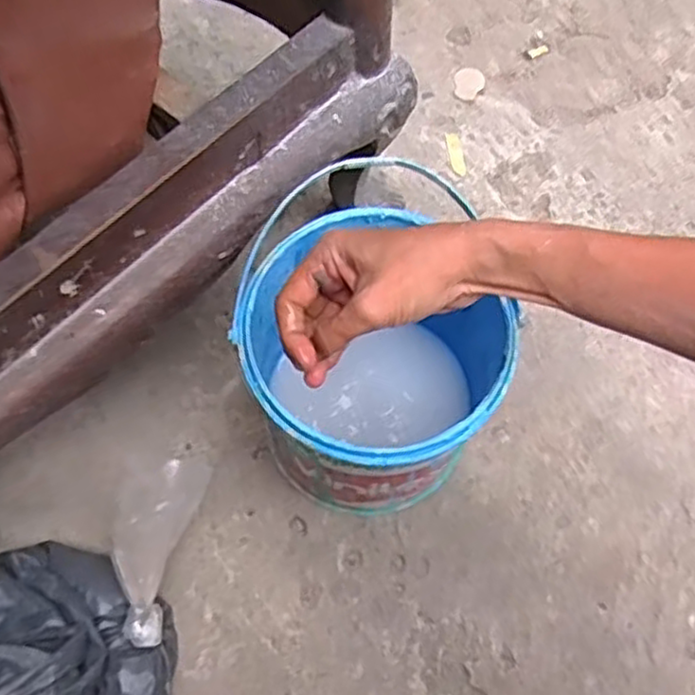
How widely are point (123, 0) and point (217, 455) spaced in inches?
14.80

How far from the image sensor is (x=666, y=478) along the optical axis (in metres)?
0.635

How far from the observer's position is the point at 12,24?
0.355m

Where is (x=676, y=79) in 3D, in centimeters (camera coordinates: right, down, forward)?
(38.7, -31.6, 85.6)

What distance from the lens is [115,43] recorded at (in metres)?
0.404

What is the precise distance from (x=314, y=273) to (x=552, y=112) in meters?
0.537

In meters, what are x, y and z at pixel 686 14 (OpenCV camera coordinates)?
(0.425, -0.418, 0.914)

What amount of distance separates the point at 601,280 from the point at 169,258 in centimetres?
26.6

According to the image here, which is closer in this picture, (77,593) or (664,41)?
(77,593)

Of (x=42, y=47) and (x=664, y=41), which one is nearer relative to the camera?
(x=42, y=47)

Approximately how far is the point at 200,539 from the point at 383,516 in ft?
0.509

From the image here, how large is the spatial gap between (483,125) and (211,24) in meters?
0.352

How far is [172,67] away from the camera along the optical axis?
2.748 feet

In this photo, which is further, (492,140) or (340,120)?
(492,140)

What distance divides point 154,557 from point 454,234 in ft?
1.035

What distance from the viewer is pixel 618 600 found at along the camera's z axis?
1.938 ft

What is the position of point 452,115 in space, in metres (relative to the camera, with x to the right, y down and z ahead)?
(0.117, -0.260, 0.816)

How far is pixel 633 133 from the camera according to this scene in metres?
0.815

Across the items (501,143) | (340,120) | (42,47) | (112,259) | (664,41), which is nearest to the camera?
(42,47)

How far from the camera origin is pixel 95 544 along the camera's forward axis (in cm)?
59.2

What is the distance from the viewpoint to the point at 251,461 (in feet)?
2.110

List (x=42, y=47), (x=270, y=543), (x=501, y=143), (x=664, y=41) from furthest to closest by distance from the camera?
1. (x=664, y=41)
2. (x=501, y=143)
3. (x=270, y=543)
4. (x=42, y=47)

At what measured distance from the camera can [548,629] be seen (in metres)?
0.583
